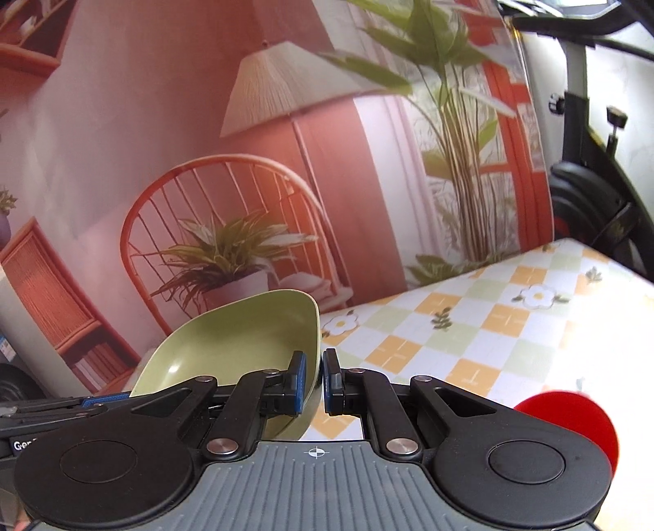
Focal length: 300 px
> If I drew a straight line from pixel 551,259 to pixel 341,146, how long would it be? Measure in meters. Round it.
0.42 meters.
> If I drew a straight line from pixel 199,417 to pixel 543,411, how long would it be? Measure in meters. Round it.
0.27 meters.
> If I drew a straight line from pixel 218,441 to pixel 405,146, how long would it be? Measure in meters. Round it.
0.56 meters.
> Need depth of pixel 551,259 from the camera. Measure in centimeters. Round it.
40 centimeters.
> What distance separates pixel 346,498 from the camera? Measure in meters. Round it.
0.04 meters.
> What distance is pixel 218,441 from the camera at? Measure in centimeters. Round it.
6 centimeters.
